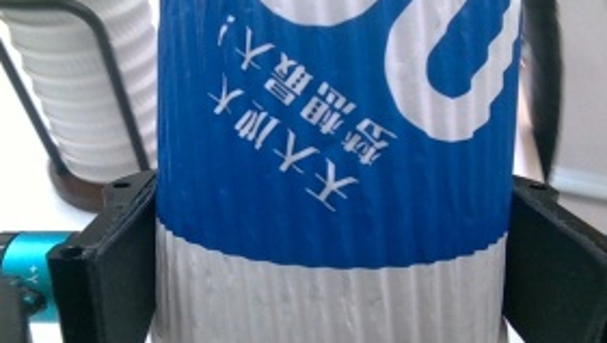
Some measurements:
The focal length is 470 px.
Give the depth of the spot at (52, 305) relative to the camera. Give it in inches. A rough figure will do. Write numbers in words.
three inches

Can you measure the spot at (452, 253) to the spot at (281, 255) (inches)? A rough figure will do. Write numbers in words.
one inch

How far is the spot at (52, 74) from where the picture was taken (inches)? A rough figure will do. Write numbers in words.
ten inches

